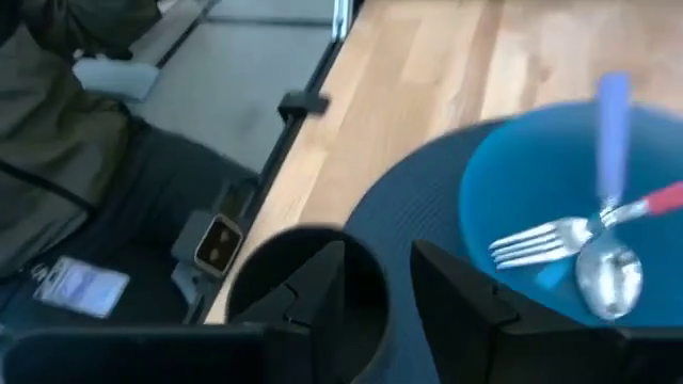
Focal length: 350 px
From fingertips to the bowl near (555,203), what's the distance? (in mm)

It measures 231 mm.

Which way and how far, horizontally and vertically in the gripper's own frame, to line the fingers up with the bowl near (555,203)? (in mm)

Go 160 mm right and 48 mm down.

